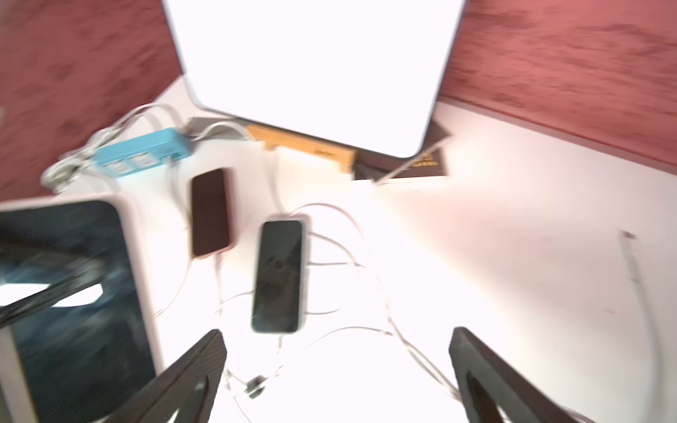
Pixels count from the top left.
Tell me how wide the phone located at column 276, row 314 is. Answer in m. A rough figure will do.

0.07 meters

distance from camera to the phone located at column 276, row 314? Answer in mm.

323 millimeters

